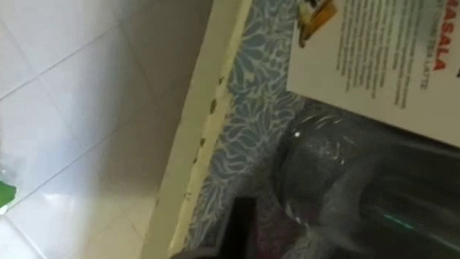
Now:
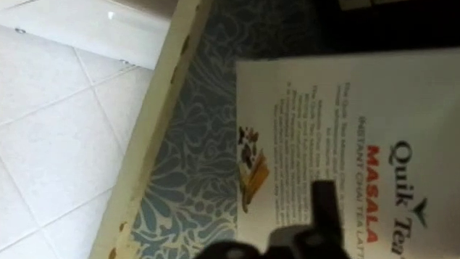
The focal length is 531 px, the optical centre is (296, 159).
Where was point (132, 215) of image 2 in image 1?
[227, 71]
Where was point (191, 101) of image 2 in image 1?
out of view
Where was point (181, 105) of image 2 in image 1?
out of view
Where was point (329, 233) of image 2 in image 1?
on the gripper
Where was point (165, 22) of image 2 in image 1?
out of view
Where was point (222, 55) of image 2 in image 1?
out of view
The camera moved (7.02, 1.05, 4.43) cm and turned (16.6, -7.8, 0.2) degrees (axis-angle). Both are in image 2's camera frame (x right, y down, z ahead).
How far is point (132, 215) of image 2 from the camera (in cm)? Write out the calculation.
Match in image 1: (227, 71)
Lens distortion: small
Corrected for the turn = (227, 71) rotated by (-16.6, 7.8, -0.2) degrees = (300, 226)
Disparity in x = 300 − 132 = 168 px
Pixels from centre = 300 − 296 = 4 px
Depth = (focal length × move right − pixels from centre × move ahead) / disparity = (531 × 7.02 − 4 × 4.43) / 168 = (3727.62 − 17.72) / 168 = 3709.9 / 168 = 22.1 cm
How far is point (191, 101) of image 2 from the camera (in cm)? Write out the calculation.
Match in image 1: out of view, so can't triangulate
Estimated depth ≈ 23.0 cm
